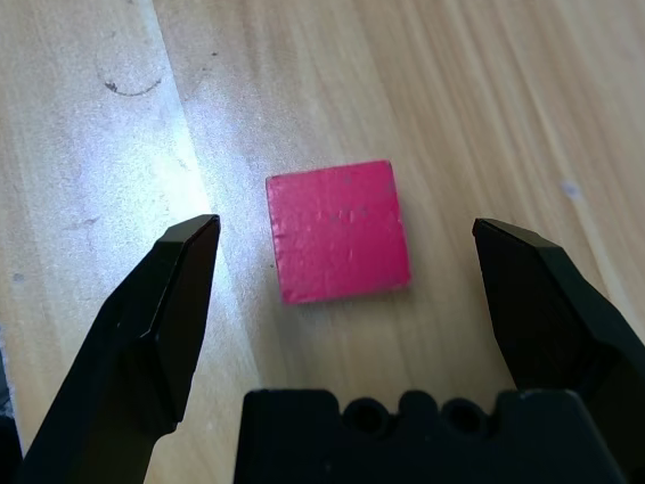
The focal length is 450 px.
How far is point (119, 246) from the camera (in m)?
0.17
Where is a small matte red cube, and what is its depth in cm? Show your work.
Pixel: (340, 244)
Edges: (274, 241), (401, 223)
Span in the image = sqrt((401 - 274)^2 + (241 - 223)^2) = 128 px
Physical span: about 3.9 cm
Distance from the camera = focal length * physical span / span in the image = 450 * 3.9 / 128 = 13.7 cm
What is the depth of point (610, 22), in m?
0.18
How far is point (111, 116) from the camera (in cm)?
18.1
